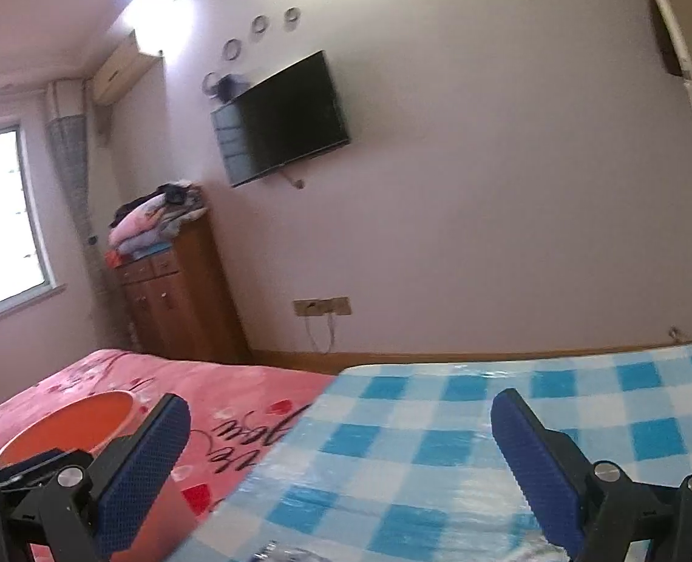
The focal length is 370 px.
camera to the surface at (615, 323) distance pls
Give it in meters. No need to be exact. around 1.19 m
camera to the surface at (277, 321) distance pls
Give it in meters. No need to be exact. around 2.10 m
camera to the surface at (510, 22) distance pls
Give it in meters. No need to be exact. around 1.03 m
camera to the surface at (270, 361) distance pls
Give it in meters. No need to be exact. around 2.20 m
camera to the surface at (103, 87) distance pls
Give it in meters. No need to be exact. around 2.07 m
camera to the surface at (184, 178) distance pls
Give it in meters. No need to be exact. around 2.14 m
